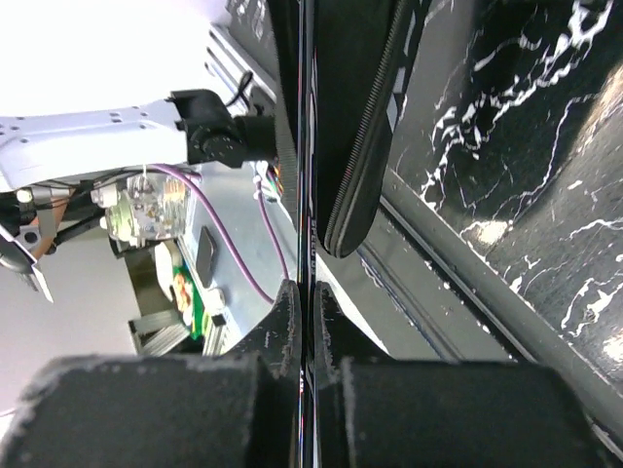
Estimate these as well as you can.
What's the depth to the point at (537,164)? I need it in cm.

27.5 centimetres

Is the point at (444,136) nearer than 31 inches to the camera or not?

yes

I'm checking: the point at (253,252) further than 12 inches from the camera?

yes

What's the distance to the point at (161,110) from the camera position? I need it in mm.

431 millimetres

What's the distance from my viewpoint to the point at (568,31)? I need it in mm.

248 millimetres

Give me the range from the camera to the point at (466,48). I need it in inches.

12.0 inches

